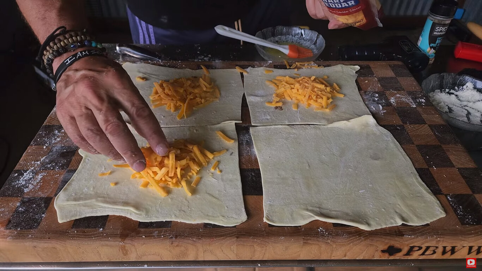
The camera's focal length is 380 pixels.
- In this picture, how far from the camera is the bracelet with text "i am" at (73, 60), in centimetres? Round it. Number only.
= 39
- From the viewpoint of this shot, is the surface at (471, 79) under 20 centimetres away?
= no
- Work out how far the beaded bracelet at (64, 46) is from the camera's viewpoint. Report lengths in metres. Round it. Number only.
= 0.41
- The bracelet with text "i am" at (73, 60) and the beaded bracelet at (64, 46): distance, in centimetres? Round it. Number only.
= 3
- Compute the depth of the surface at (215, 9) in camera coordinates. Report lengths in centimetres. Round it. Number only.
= 58
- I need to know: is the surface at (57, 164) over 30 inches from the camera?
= no
